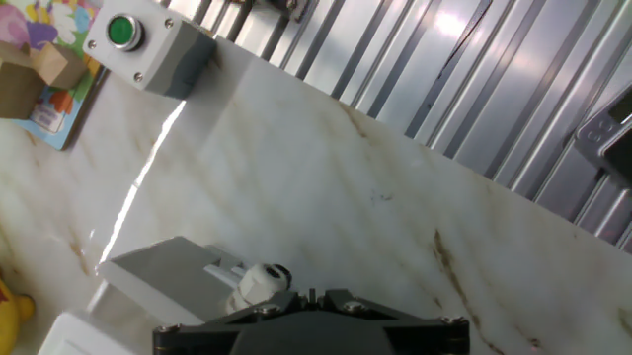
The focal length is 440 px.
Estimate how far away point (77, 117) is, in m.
0.47
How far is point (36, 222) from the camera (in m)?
0.49
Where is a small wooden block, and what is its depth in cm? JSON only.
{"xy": [60, 67], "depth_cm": 42.7}
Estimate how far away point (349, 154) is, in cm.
42.1
